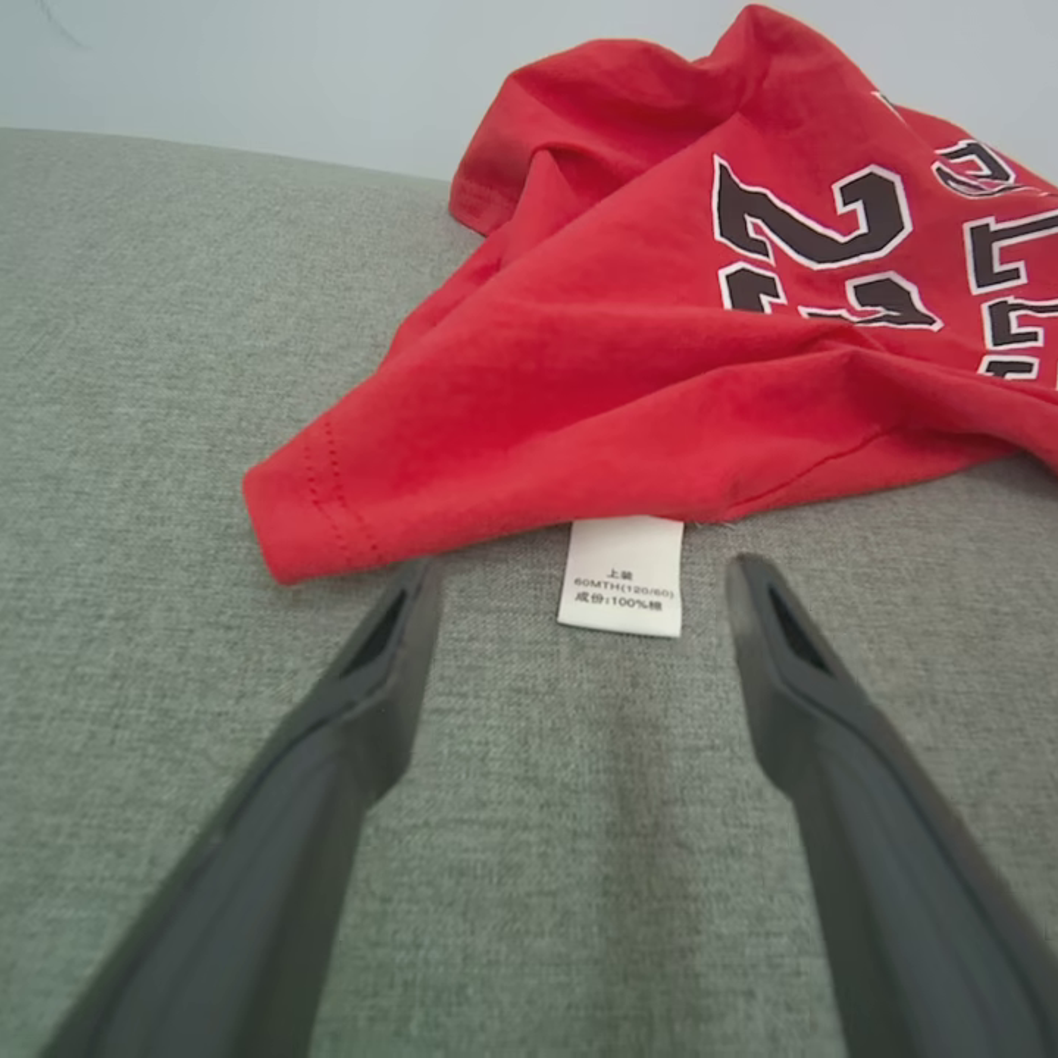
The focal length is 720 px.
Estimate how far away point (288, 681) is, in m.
0.126
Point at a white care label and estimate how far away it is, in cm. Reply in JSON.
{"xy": [626, 576], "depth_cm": 15.2}
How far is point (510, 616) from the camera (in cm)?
14.2
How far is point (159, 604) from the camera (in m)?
0.132
